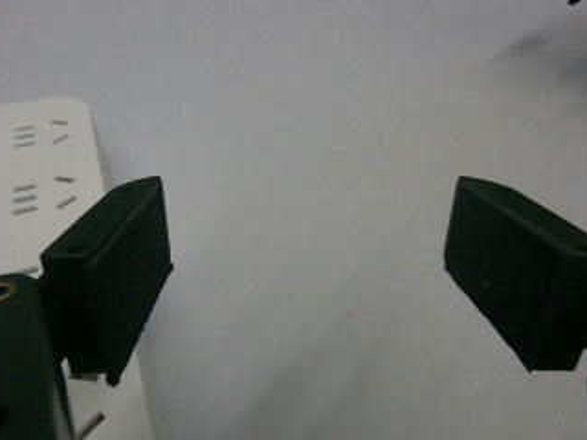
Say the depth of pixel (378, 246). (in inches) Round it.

I'd estimate 7 in.

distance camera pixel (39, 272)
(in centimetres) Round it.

About 12 cm.

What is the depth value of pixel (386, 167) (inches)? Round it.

9 in, roughly.

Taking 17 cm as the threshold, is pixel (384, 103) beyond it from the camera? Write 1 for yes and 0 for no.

1

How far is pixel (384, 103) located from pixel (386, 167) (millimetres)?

72 mm or so.

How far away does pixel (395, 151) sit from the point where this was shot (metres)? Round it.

That's 0.24 m.

